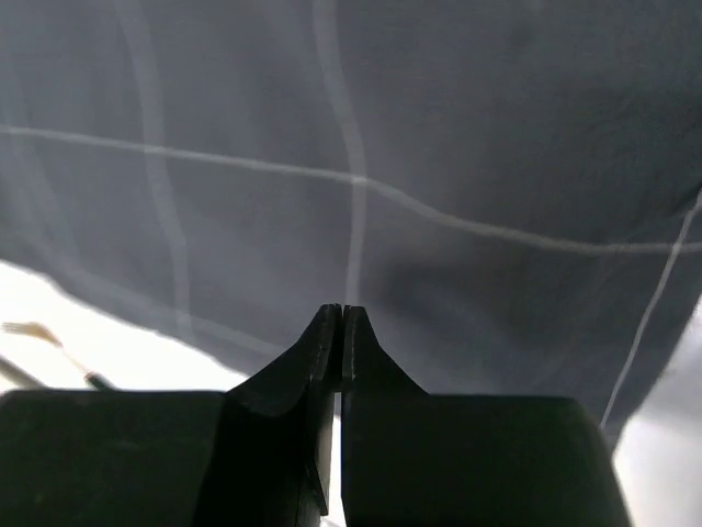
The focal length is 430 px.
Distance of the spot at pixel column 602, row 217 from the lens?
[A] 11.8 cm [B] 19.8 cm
A
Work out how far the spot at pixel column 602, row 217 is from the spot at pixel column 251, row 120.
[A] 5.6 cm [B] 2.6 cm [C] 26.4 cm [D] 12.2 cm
D
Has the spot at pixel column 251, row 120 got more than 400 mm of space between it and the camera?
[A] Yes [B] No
B
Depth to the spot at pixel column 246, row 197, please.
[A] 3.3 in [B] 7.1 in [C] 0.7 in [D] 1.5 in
B
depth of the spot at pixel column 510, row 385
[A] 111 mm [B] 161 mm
B
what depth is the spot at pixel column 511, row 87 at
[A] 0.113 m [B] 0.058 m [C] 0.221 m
A
